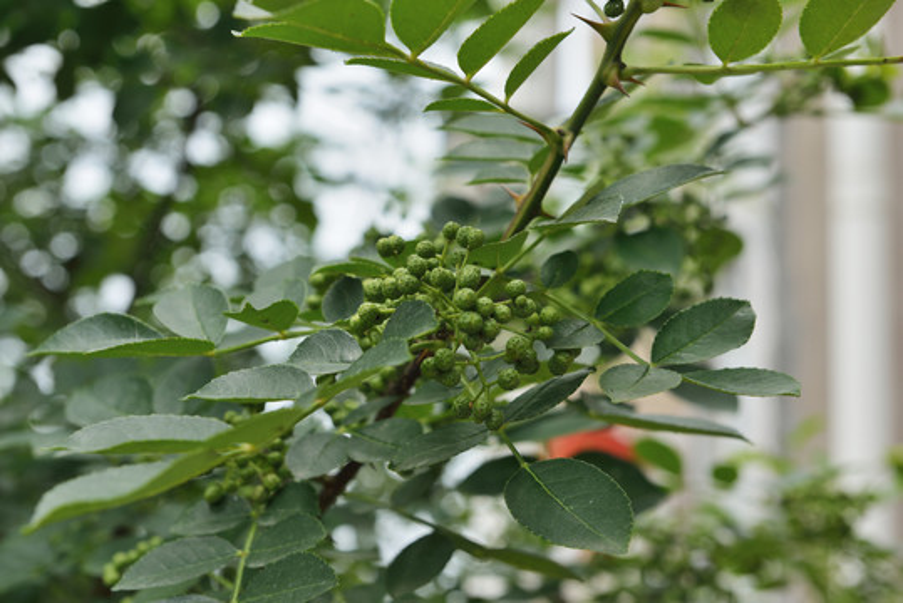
- estimated width of the green peppercorn cluster near 456,319 (mm): 45
